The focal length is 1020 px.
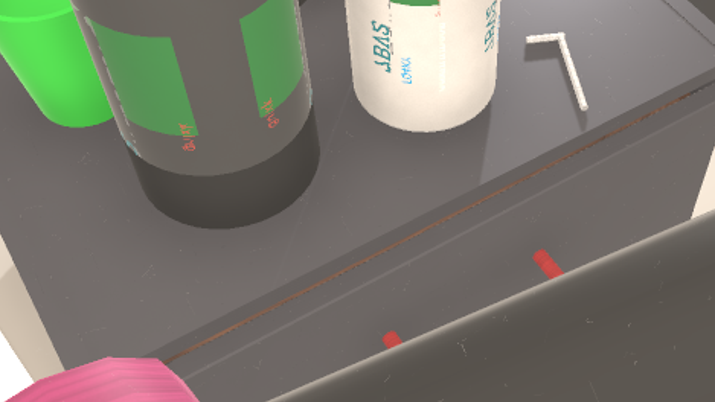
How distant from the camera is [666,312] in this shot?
20.2cm

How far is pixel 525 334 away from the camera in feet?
0.707

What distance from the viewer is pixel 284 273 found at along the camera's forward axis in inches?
18.49

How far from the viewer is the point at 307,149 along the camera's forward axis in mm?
483

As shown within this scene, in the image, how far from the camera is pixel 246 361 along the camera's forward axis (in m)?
0.472

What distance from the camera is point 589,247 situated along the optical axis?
578 millimetres

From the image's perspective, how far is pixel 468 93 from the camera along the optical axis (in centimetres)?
49.7
